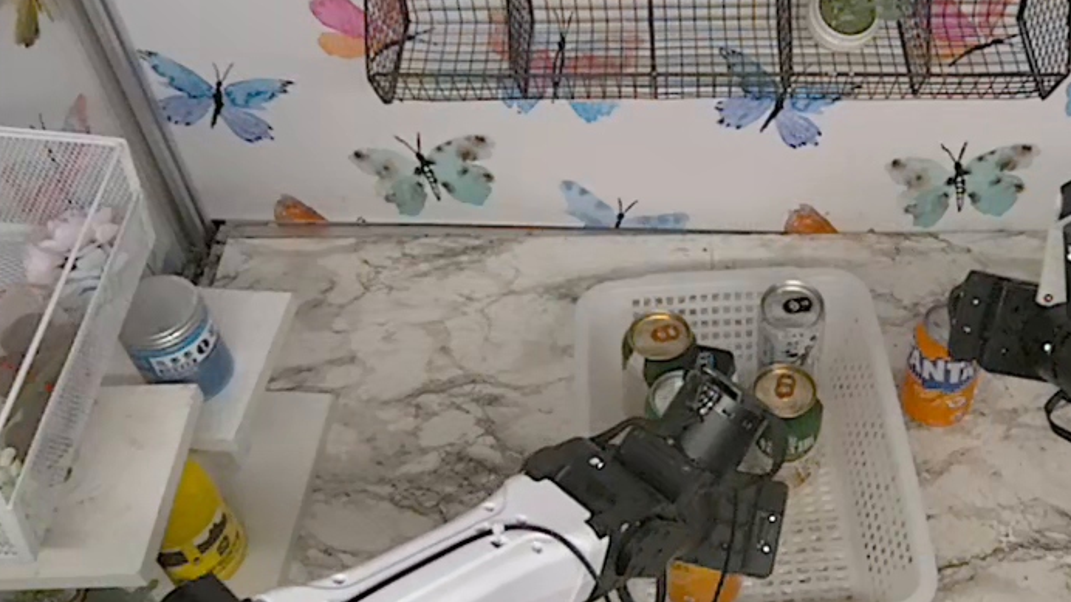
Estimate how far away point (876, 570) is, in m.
0.947
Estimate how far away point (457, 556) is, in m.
0.550
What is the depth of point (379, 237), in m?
1.243
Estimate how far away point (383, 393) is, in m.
1.103
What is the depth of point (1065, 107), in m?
1.143
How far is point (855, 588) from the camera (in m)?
0.969
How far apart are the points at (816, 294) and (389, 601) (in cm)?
55.1
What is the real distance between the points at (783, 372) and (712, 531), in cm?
22.1
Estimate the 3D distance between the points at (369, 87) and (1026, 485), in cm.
65.7
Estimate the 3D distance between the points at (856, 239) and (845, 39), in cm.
29.9
